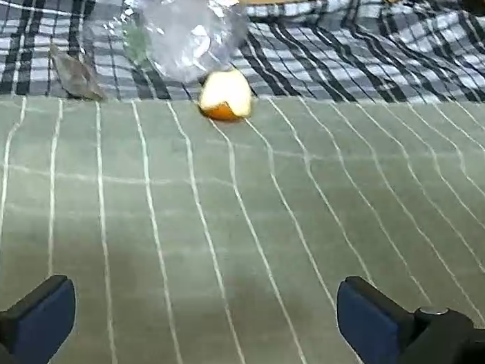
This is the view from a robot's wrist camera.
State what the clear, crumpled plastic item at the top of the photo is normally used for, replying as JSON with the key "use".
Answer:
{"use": "holding or wrapping things"}
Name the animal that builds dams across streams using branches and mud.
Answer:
The beaver
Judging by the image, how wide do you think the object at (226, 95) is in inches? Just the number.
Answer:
1.8
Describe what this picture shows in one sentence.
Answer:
Two dark gripper fingers reach in from the bottom over a grey-green cloth with pale lines, with a small orange and cream object, a crumpled clear plastic bag and a brownish scrap near a black and white checked cloth at the back.
